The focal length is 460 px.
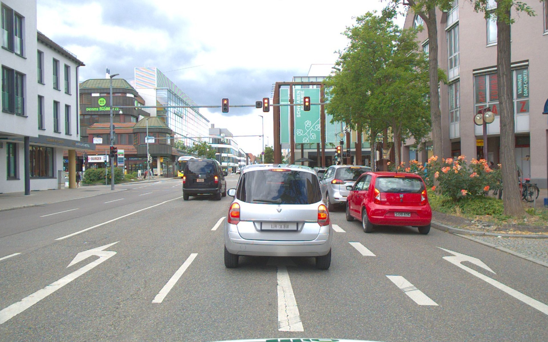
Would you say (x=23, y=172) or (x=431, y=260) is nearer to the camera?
(x=431, y=260)

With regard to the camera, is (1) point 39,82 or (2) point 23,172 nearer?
(1) point 39,82

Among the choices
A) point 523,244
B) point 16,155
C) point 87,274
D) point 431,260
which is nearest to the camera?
point 87,274

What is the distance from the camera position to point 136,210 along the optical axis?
1660 cm

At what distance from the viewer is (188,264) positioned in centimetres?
728

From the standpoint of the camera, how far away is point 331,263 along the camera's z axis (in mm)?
7029

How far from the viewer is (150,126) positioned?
236ft

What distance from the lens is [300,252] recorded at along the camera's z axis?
21.8ft

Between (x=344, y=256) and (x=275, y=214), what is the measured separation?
79.7 inches

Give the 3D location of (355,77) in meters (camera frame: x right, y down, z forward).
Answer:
(3.98, -4.48, 23.95)

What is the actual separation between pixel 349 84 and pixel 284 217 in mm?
18066

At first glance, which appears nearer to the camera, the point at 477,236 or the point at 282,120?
the point at 477,236

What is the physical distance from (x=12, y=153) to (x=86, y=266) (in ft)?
89.2

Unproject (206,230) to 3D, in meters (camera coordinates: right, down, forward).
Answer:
(-1.71, 1.42, 10.94)

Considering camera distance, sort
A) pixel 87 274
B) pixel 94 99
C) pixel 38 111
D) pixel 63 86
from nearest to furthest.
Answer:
1. pixel 87 274
2. pixel 38 111
3. pixel 63 86
4. pixel 94 99

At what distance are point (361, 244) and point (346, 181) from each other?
691 cm

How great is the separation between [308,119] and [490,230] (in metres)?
54.7

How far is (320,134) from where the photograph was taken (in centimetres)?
6510

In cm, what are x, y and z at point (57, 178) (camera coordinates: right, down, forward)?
(-1724, 79, 3594)

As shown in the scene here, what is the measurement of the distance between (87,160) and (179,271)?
65.9 m

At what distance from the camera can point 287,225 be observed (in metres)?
6.67

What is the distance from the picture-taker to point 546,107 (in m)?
18.0

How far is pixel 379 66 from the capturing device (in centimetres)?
2356
